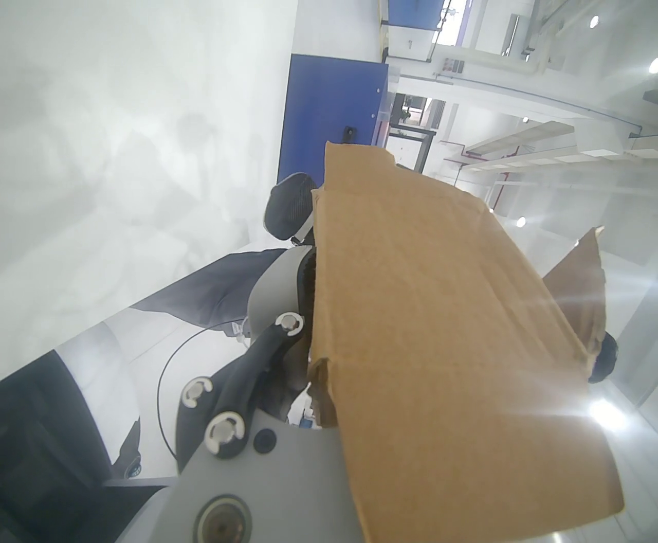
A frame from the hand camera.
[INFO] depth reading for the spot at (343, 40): 2.6 m
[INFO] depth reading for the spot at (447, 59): 4.4 m
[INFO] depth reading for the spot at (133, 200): 0.2 m
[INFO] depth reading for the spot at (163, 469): 1.4 m
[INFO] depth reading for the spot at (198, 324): 0.8 m
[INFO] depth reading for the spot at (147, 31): 0.2 m
